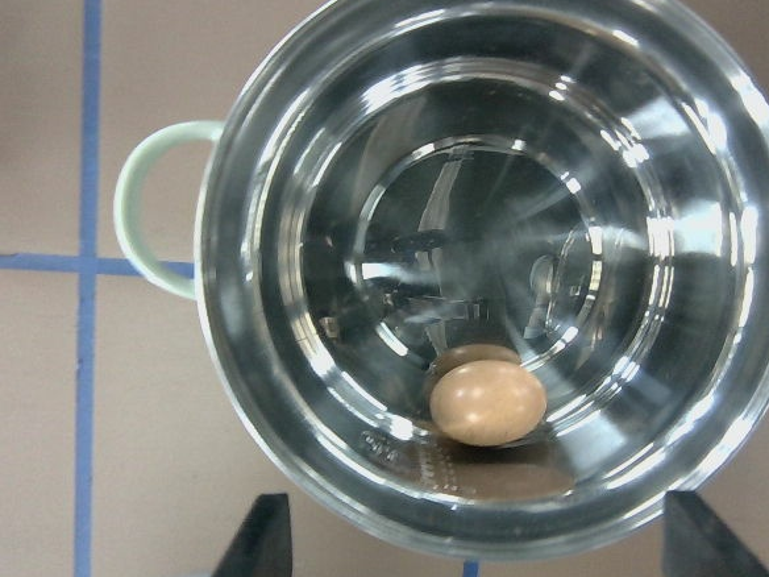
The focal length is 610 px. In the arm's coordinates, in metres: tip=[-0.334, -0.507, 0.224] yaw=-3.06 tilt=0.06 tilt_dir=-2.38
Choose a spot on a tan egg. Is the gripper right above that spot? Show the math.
Tan egg: at (487, 403)
Going straight down, the gripper lands at: (433, 371)
Offset right in the image: about 0.025 m
Offset up in the image: about -0.010 m
Image right, in the arm's axes = (cos(yaw), sin(yaw)) = (cos(-3.06), sin(-3.06)) = (-0.997, -0.082)
Image up, in the arm's axes = (-sin(yaw), cos(yaw)) = (0.082, -0.997)
Move = offset right * image right + offset up * image up = 0.025 * (-0.997, -0.082) + (-0.010) * (0.082, -0.997) = (-0.026, 0.008) m
Target = tip + move = (-0.334, -0.507) + (-0.026, 0.008) = (-0.360, -0.499) m
Distance to move = sqrt((-0.026)^2 + 0.008^2) = 0.027 m
Lined up (within 0.02 m)? 0.027 >= 0.02, so no
